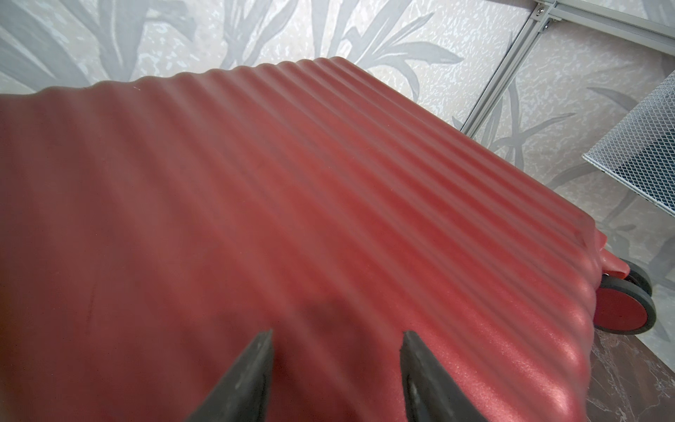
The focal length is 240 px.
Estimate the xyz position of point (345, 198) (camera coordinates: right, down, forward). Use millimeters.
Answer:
(7, -7, 159)

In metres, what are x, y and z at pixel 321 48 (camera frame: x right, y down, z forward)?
(-0.024, -0.247, 0.386)

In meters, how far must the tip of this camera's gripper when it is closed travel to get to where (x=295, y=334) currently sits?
0.022

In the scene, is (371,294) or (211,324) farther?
(371,294)

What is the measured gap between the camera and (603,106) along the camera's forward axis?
480mm

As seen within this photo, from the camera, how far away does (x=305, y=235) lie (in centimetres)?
13.9

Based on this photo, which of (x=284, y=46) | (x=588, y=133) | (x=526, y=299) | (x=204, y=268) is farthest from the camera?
(x=588, y=133)

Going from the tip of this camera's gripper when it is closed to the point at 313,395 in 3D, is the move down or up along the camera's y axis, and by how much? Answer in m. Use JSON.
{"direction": "down", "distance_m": 0.020}

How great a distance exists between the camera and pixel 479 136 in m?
0.709

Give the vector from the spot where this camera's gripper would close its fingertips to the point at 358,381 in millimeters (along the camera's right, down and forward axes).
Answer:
(9, 18, 6)

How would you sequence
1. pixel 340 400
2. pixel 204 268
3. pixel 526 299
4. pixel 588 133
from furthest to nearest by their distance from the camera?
pixel 588 133 > pixel 526 299 > pixel 204 268 > pixel 340 400

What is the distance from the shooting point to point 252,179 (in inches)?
5.92

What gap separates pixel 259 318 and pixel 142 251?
0.214 ft

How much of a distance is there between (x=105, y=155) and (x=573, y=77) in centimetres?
78.2

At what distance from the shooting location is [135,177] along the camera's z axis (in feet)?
0.434

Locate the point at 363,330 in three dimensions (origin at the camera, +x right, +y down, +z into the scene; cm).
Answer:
(1.3, 5.4, 11.4)

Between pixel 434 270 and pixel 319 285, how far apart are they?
0.072 metres

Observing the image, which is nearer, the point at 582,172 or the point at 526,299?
the point at 526,299

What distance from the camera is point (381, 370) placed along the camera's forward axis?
10.5 centimetres

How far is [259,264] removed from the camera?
4.86 inches

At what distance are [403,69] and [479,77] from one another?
258 mm

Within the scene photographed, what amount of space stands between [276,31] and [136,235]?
1.113ft

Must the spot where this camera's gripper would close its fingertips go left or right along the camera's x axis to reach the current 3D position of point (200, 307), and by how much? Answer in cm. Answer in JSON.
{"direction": "left", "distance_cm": 6.1}

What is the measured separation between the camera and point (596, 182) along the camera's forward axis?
51.3 cm

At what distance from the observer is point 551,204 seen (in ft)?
0.677

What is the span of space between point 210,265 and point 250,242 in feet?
0.071

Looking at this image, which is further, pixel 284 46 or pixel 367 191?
pixel 284 46
